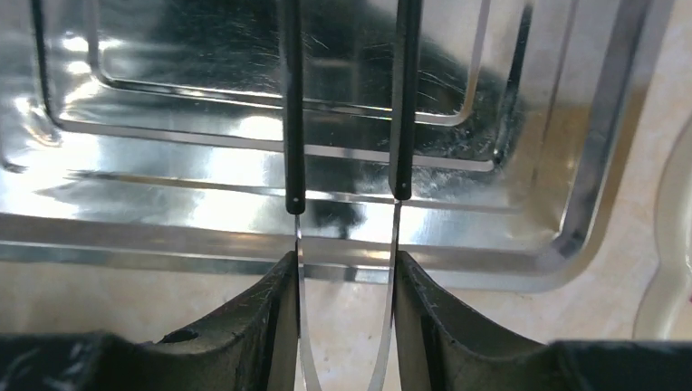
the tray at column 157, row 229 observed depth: 7.9 inches.
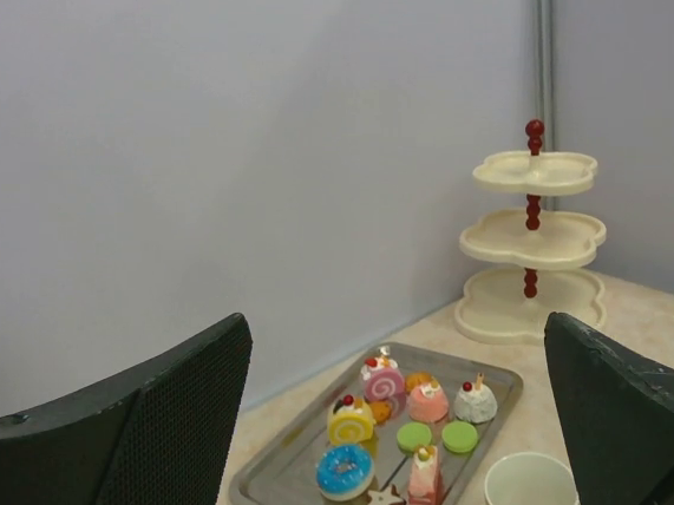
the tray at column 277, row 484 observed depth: 24.4 inches.
